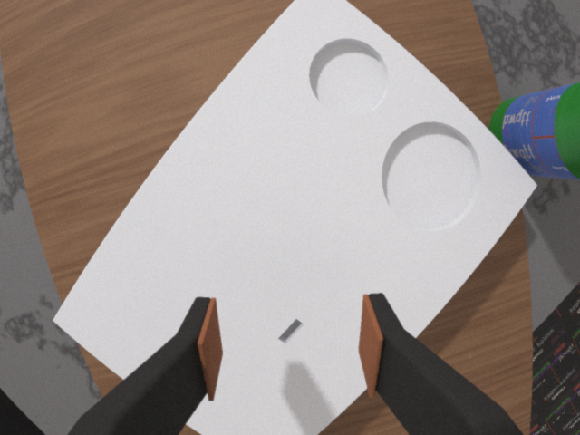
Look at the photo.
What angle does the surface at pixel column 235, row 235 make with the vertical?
~90°
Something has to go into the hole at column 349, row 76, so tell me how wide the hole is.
~3.5 centimetres
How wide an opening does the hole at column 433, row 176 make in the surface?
~4.9 centimetres
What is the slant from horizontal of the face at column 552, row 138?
~89°
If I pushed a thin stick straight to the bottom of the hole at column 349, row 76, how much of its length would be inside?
~0.6 centimetres
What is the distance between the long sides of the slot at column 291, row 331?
~0.5 centimetres
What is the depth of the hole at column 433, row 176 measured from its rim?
~0.6 centimetres
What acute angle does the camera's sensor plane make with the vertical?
~82°
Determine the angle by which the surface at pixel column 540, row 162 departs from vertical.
~0°
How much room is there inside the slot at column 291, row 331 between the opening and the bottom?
~0.7 centimetres
